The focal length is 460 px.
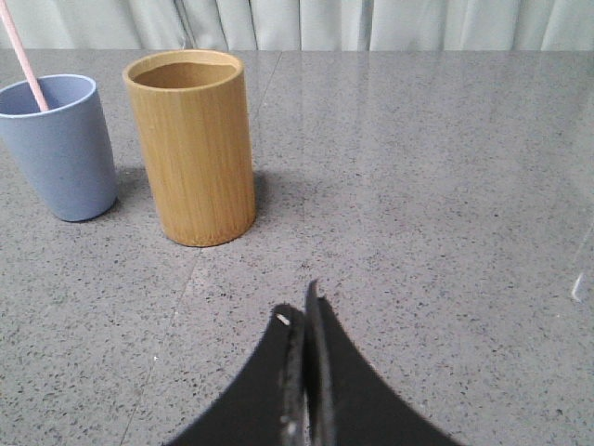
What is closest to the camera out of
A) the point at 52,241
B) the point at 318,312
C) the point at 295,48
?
the point at 318,312

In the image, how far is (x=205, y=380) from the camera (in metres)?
0.27

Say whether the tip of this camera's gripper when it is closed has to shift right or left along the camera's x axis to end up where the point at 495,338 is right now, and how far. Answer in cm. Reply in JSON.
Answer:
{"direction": "right", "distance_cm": 12.2}

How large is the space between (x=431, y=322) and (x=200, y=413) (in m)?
0.15

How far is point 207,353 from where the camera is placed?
285mm

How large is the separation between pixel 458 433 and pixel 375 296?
0.10 meters

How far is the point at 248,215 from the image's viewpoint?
372 millimetres

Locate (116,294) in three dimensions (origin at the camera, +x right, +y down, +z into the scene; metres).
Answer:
(-0.127, 0.058, 0.328)

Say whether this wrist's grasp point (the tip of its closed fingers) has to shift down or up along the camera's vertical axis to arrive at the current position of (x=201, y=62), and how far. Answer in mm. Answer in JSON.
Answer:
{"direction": "up", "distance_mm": 146}

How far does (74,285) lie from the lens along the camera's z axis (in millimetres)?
336

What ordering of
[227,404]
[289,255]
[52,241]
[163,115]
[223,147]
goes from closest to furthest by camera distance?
1. [227,404]
2. [163,115]
3. [223,147]
4. [289,255]
5. [52,241]

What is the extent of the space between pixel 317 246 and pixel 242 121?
0.369 feet

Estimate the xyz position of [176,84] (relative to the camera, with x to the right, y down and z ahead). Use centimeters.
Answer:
(-9.1, -9.9, 35.6)

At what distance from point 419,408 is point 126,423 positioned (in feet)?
0.52

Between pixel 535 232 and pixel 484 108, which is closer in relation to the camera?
pixel 535 232

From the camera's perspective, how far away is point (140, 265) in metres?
0.35

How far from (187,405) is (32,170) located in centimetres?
22.1

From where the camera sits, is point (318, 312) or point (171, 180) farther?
point (171, 180)

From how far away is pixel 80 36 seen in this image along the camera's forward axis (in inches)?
30.24

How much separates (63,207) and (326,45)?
50.0cm

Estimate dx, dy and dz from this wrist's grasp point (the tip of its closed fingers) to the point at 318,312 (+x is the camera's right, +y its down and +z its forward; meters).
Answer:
(0.003, -0.009, -0.012)

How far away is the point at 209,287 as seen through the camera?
329 mm

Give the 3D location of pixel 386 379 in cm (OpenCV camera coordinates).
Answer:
(5.4, 9.7, 26.7)

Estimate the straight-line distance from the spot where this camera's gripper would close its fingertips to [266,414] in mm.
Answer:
49

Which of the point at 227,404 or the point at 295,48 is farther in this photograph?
the point at 295,48

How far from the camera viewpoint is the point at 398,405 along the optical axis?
71 mm

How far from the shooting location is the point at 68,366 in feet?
0.92
